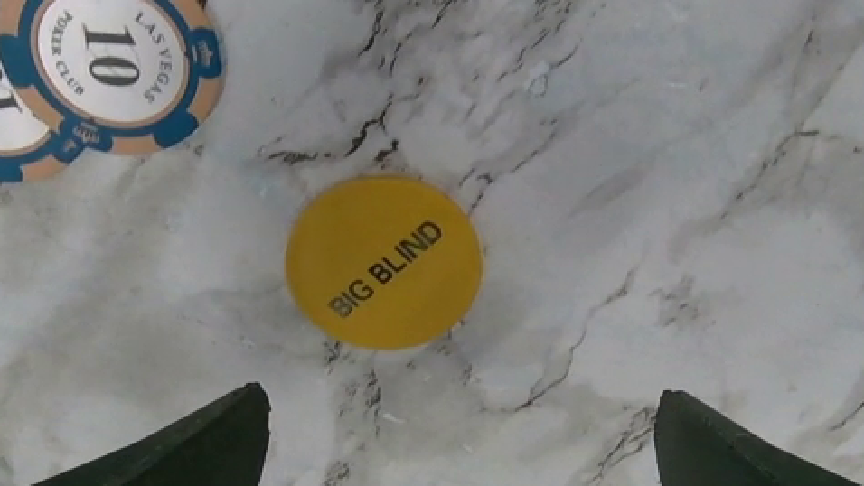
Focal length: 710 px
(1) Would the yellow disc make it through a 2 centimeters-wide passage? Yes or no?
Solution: no
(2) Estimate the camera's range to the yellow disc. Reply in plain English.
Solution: Maybe 17 centimeters.
